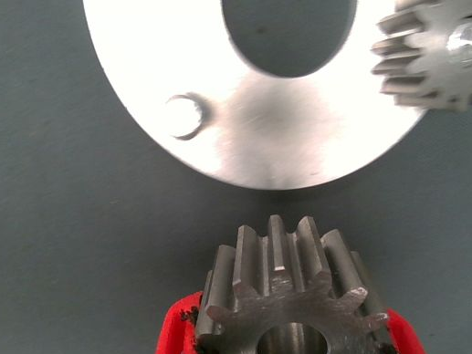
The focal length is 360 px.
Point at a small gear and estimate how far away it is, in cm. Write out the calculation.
Location: (272, 323)
Edge pixels: (203, 349), (364, 286)
Size in pixels = √((364 - 203)² + (349 - 286)²) = 173 px
True size ≈ 3.6 cm
Depth = focal length × true size / size in pixels = 360 × 3.6 / 173 = 7.5 cm
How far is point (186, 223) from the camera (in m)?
0.159
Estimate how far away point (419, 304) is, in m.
0.194
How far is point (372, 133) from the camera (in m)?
0.148
